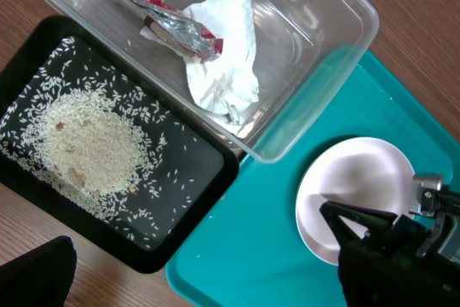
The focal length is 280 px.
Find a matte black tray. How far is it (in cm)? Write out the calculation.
Pixel: (204, 162)
Endpoints: (0, 75), (194, 225)
Size in pixels = √((194 − 0)² + (225 − 75)²) = 245 px
Actual size ≈ 29.5 cm
Distance = focal length × actual size / size in pixels = 280 × 29.5 / 245 = 33.7 cm
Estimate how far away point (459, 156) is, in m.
0.408
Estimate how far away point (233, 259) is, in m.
0.391
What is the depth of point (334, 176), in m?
0.392
